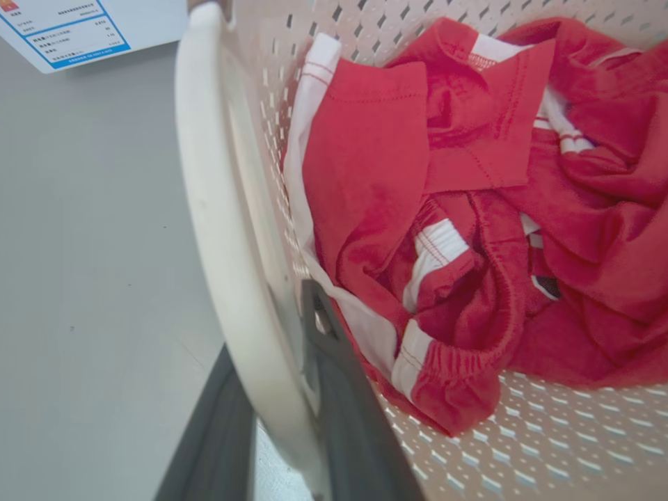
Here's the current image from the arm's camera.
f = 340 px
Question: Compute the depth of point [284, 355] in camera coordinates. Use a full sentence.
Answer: Seen from the camera, point [284, 355] lies at a depth of 2.6 in.

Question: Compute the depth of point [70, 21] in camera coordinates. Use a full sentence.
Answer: Seen from the camera, point [70, 21] lies at a depth of 7.5 in.

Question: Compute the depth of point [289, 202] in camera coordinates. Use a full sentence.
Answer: Seen from the camera, point [289, 202] lies at a depth of 6.1 in.

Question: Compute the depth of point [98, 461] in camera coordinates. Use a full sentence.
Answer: Seen from the camera, point [98, 461] lies at a depth of 7.4 in.

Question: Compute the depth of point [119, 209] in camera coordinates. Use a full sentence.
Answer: Seen from the camera, point [119, 209] lies at a depth of 7.9 in.

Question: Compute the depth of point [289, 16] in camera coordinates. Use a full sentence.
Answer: Seen from the camera, point [289, 16] lies at a depth of 5.0 in.

